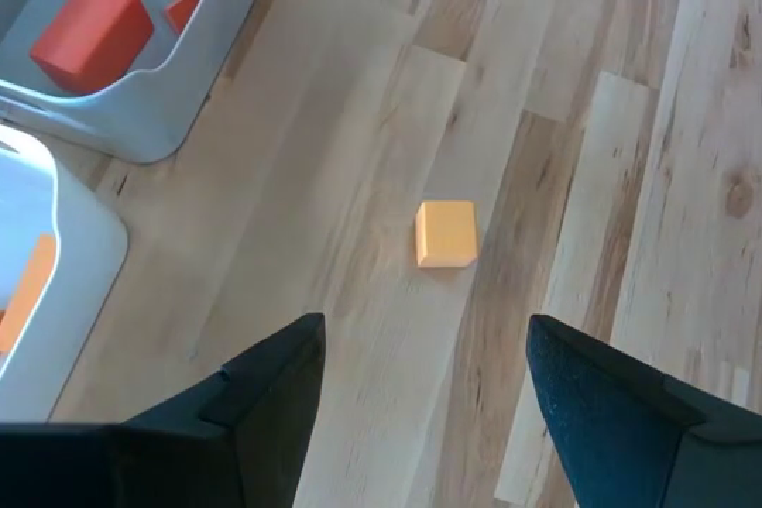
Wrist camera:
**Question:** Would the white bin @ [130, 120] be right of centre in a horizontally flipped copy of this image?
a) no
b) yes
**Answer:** b) yes

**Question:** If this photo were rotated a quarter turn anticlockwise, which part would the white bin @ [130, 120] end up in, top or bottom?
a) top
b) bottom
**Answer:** b) bottom

